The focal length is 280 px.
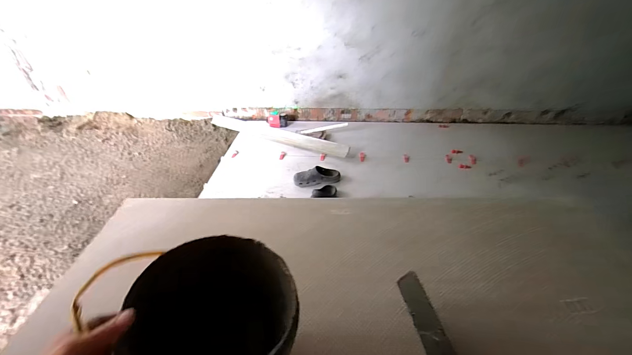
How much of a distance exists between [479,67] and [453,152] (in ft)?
1.761

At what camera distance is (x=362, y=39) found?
173.8cm

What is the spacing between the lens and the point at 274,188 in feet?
5.064

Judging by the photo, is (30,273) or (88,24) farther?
(88,24)

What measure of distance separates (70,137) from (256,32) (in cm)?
158.0

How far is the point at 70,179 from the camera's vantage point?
1678 mm

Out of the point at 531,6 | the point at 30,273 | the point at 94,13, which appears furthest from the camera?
the point at 94,13

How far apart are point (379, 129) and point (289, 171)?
0.740 metres

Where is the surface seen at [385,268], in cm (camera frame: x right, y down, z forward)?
(18.1, 23.9, 73.0)

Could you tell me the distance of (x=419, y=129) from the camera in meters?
1.911

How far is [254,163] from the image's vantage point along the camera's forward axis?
5.691 ft

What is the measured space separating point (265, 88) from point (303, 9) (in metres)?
0.589

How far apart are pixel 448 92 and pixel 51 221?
239.6 cm

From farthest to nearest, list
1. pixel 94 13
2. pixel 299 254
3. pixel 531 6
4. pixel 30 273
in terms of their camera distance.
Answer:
pixel 94 13 → pixel 531 6 → pixel 30 273 → pixel 299 254

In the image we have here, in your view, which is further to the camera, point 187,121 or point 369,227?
point 187,121

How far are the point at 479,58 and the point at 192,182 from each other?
1858 mm

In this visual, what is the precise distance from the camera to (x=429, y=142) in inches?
75.08

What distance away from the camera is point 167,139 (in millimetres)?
1980

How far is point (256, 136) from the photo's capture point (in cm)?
196.5

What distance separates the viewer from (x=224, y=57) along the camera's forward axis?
6.384 feet

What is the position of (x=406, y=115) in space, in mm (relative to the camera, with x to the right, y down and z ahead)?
(647, -442, 1999)

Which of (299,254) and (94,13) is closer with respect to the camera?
(299,254)

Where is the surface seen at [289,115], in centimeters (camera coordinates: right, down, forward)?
(-20.1, -47.4, 211.1)
